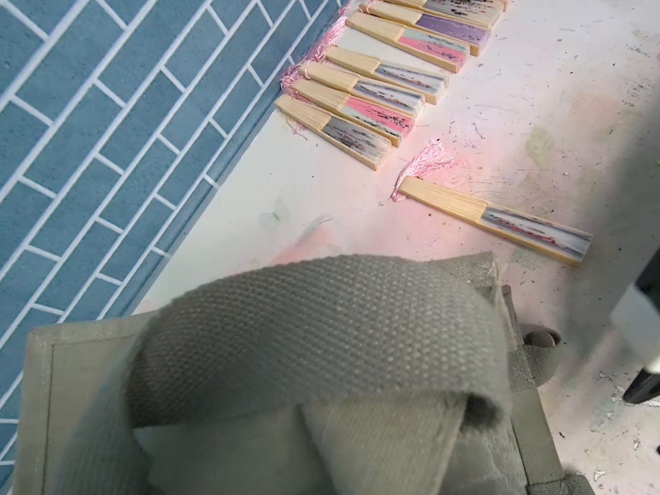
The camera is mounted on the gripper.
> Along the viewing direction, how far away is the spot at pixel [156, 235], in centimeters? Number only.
57.3
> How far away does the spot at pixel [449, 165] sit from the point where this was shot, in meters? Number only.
0.421
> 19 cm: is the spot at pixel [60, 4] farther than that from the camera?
yes
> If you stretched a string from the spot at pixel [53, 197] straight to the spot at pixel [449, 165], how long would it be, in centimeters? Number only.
44.9
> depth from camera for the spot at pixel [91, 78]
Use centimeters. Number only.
45.6
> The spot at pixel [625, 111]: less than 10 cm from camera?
no
